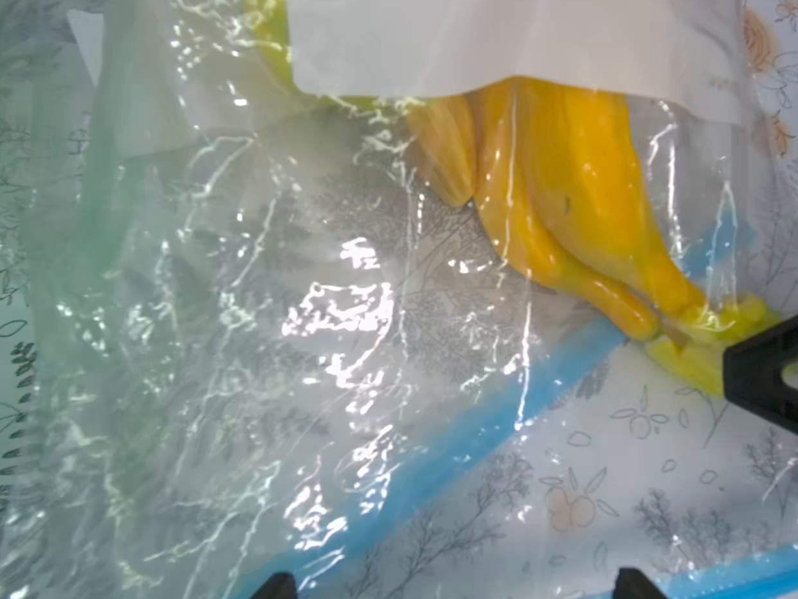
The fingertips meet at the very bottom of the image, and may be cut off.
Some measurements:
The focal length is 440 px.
> What lateral offset separates the white label at pixel [630, 33] from the gripper's fingertips?
0.048 metres right
> In gripper-forward terms, how far away is the white label at pixel [630, 33] from the tips?
0.077 metres
